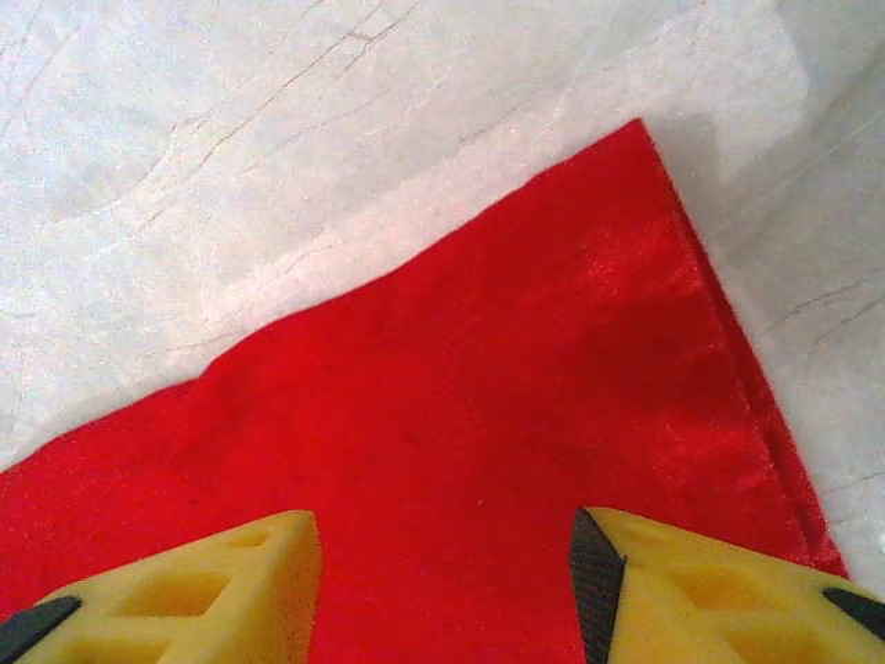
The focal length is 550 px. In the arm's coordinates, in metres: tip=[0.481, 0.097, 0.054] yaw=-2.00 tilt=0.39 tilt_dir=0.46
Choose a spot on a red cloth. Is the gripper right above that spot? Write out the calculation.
Red cloth: pixel (555, 363)
Where the gripper would land: (492, 449)
Error right in the picture ≈ 0.014 m
Error up in the picture ≈ 0.023 m
Picture right, in the arm's axes = (cos(yaw), sin(yaw)) = (cos(-2.00), sin(-2.00)) = (-0.416, -0.909)
Picture up, in the arm's axes = (-sin(yaw), cos(yaw)) = (0.909, -0.416)
Move = error right × picture right + error up × picture up = 0.014 × (-0.416, -0.909) + 0.023 × (0.909, -0.416) = (0.015, -0.022) m
New position = tip + move = (0.481, 0.097) + (0.015, -0.022) = (0.496, 0.075) m
Length of the move = √(0.015² + (-0.022)²) = 0.027 m
Lined up (within 0.02 m)? 0.027 ≥ 0.02, so no
